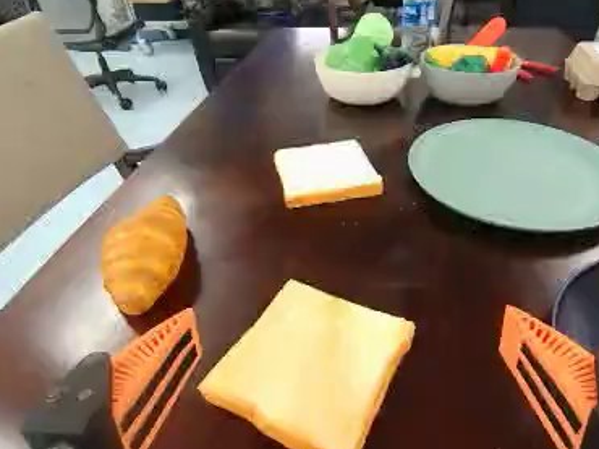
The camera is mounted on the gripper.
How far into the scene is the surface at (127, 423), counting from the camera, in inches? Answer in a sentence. In camera coordinates, the surface at (127, 423) has a depth of 5.1 in.
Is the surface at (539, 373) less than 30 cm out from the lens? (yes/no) yes
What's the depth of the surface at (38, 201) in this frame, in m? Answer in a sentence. The surface at (38, 201) sits 0.700 m from the camera.
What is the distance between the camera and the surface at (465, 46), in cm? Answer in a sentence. The surface at (465, 46) lies at roughly 63.9 cm from the camera.
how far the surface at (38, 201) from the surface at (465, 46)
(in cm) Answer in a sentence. The actual distance between the surface at (38, 201) and the surface at (465, 46) is close to 76.3 cm.
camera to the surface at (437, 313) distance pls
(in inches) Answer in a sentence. In camera coordinates, the surface at (437, 313) has a depth of 11.9 in.
